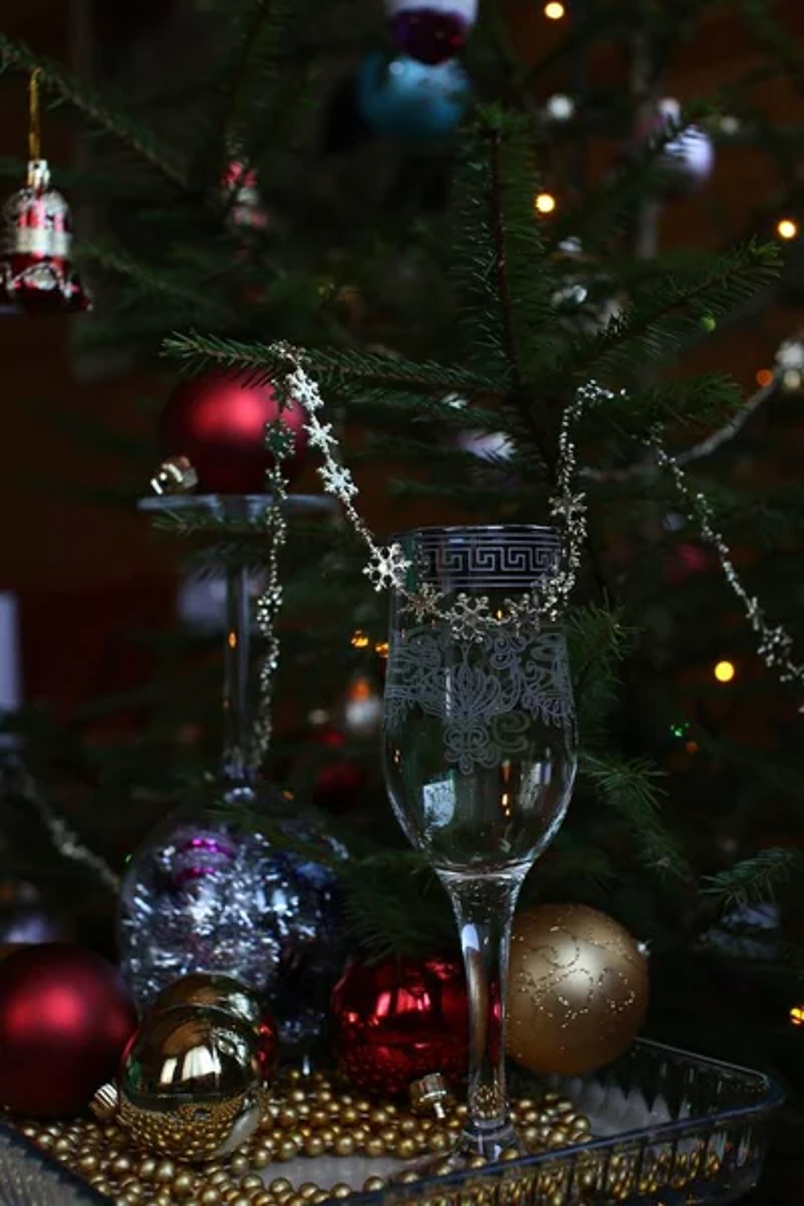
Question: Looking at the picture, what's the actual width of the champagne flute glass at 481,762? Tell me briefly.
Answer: Something like 2.3 inches.

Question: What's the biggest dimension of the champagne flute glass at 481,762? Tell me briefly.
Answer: It's about 7.7 inches long.

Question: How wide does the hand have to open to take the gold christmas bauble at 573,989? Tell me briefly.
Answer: I'd estimate 2.3 inches.

